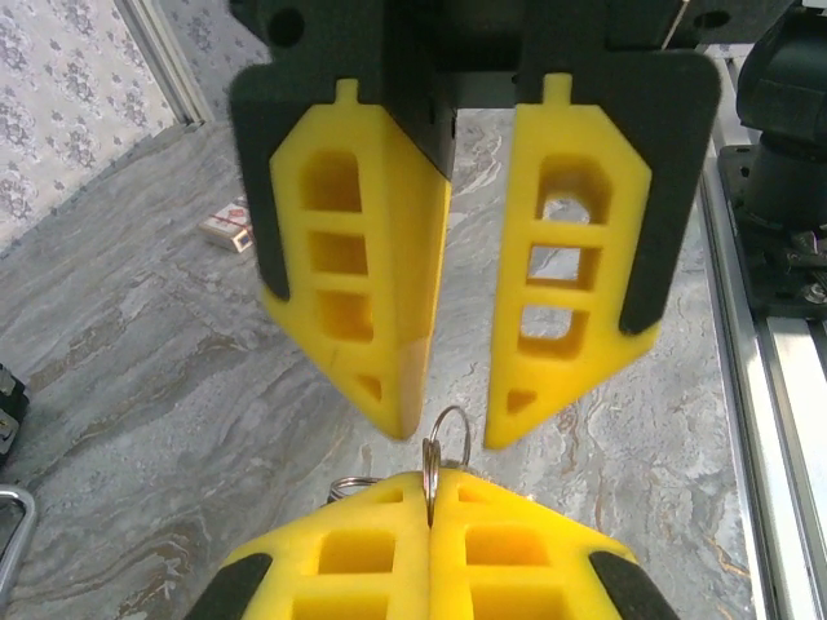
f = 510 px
how much to nudge the hand left or right for the metal handle located at (x=21, y=500)
[inches] Round it.
=> Estimate: 10 inches left.
Distance from the jaw tips to the metal handle located at (x=21, y=500) along the approach axis? [inches] Round it.
=> Close to 6 inches.
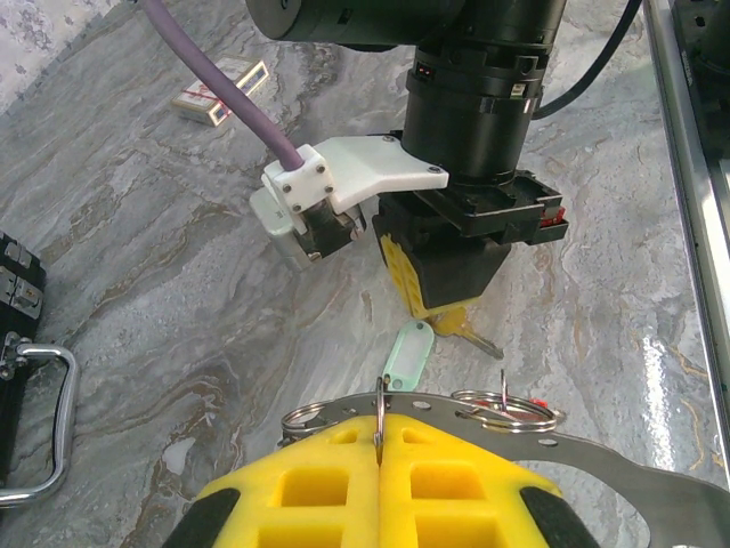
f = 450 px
how much to nudge the hand left or right for the black case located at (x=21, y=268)
[inches] Round it.
=> Estimate: 11 inches left.
Distance from the jaw tips to the metal handle located at (x=62, y=428) along the approach axis? [inches] Round it.
=> Close to 6 inches.
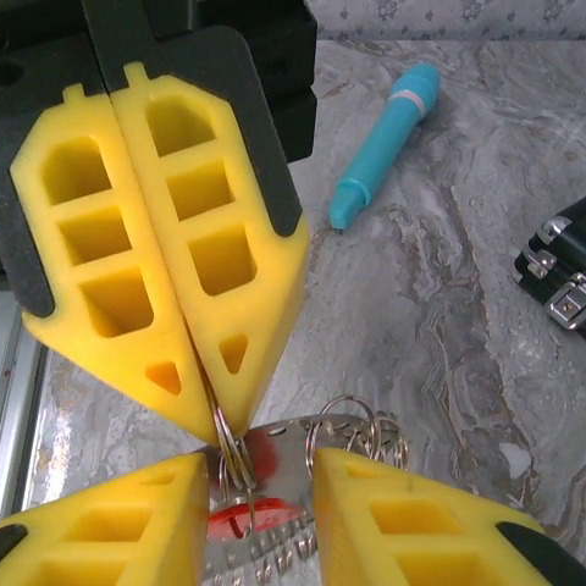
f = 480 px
how much to nudge the hand left or right for the black case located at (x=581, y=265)
[inches] Round it.
=> Estimate: 9 inches right.
Distance from the jaw tips to the black case along the approach axis? [inches] Round it.
=> Close to 9 inches.
